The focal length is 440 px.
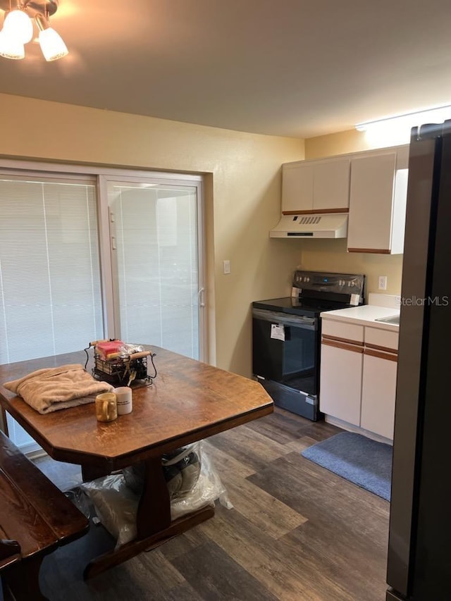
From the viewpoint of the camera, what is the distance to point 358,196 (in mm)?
3406

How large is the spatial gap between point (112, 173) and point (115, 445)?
87.4 inches

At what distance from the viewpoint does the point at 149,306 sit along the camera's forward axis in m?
3.52

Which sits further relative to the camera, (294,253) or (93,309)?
(294,253)

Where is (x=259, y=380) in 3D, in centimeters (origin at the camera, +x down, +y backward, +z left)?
(73, -404, -31)

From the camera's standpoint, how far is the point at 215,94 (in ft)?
8.68

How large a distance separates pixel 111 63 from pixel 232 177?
171 cm

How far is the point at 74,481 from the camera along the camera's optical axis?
8.91 feet

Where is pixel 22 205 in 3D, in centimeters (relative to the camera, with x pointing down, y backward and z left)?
(-62, -287, 133)

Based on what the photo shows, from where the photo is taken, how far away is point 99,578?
199cm

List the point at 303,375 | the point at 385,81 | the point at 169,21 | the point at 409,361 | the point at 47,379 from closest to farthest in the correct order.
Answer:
the point at 409,361
the point at 169,21
the point at 47,379
the point at 385,81
the point at 303,375

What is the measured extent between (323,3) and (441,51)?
2.67 ft

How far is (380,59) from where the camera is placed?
213 centimetres

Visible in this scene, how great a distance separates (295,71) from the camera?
2285 mm

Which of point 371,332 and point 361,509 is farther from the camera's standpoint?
point 371,332

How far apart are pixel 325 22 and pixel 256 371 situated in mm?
2926

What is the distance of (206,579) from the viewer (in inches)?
77.7

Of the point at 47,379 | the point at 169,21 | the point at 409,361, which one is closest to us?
the point at 409,361

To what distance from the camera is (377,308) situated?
3.59m

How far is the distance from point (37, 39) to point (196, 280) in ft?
7.33

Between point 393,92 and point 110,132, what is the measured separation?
1835 mm

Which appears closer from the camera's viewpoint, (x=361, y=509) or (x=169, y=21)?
(x=169, y=21)

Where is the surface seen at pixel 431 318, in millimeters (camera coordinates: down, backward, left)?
(34, -855, -401)
